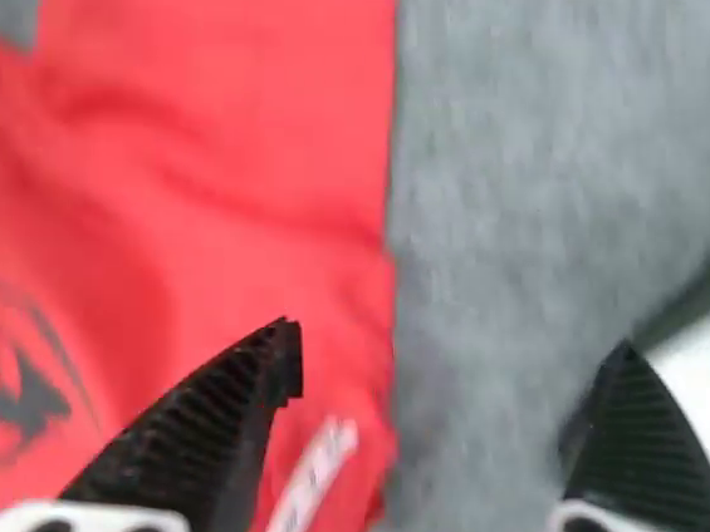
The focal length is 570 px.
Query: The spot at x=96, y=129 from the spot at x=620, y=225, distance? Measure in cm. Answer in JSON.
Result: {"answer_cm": 19.3}
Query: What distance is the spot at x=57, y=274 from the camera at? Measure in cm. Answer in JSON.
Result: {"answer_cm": 20.7}
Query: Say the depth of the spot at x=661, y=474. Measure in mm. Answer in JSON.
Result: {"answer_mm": 87}
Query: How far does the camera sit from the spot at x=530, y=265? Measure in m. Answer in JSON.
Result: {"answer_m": 0.222}
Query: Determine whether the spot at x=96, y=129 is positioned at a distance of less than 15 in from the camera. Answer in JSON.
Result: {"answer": true}
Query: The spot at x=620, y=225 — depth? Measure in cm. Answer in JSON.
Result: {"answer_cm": 21.9}
